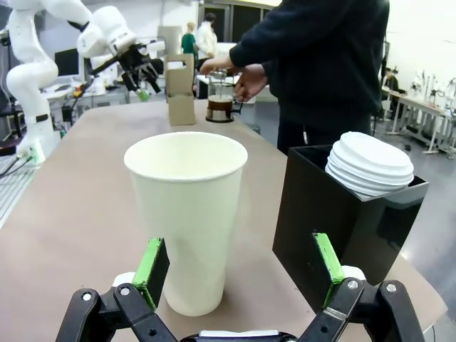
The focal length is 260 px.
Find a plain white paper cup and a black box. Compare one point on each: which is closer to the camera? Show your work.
Plain white paper cup: at (182, 213), depth ≈ 16.0 cm
Black box: at (368, 231), depth ≈ 19.8 cm
Comparison: 16.0 < 19.8
Closer to the camera: plain white paper cup
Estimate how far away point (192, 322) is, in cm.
22.7
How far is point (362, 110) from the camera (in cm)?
57.7
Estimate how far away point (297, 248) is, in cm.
26.7
